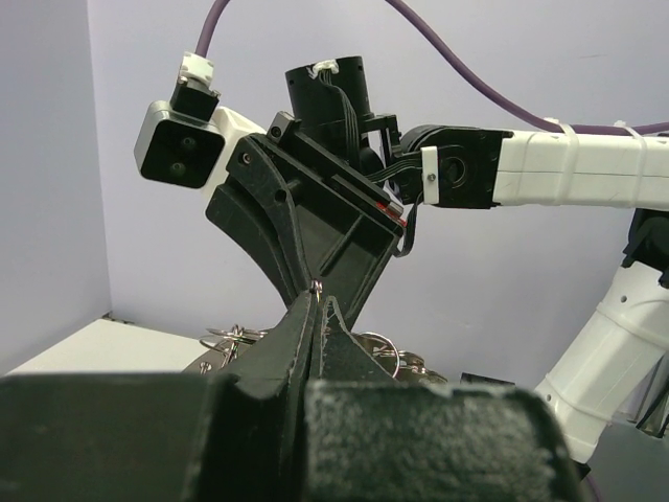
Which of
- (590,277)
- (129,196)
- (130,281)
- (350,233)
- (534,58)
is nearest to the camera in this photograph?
(350,233)

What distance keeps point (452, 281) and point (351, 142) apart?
48.8cm

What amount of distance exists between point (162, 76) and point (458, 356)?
0.721 meters

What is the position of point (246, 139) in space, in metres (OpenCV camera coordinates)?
(-0.045, -0.061, 0.214)

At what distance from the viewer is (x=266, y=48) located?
653 millimetres

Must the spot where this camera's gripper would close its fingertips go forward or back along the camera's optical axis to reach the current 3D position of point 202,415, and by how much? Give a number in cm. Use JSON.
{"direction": "back", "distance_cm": 11.6}

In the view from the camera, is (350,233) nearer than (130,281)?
Yes

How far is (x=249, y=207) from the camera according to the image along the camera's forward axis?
0.222 m

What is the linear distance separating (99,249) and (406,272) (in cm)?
60.9

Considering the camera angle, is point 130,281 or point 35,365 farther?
point 130,281

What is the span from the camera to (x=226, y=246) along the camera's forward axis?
78.8 centimetres

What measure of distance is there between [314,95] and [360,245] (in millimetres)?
119

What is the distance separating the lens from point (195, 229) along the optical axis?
2.590 feet

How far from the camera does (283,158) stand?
217 mm

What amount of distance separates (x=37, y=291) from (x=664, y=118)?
3.302ft

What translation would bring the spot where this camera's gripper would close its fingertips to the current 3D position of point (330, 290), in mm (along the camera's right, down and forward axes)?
(4, -1, 42)

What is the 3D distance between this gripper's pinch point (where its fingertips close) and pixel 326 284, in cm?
4.4

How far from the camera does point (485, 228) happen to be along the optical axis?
669 mm

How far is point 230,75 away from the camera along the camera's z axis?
2.228ft

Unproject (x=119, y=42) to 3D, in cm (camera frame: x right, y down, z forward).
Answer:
(-36.9, -37.0, 70.5)

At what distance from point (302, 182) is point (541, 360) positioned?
66.7 cm

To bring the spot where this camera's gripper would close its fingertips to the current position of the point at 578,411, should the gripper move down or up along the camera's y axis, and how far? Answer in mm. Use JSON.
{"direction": "down", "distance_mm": 132}

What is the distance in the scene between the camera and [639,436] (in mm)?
648

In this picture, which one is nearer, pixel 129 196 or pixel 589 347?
pixel 589 347

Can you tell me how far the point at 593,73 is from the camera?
1.872 ft

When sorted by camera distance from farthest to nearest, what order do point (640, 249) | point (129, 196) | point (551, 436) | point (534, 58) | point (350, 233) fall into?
point (129, 196) → point (534, 58) → point (640, 249) → point (350, 233) → point (551, 436)

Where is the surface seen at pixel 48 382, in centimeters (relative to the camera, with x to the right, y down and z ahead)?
(-2.4, 1.1, 3.4)
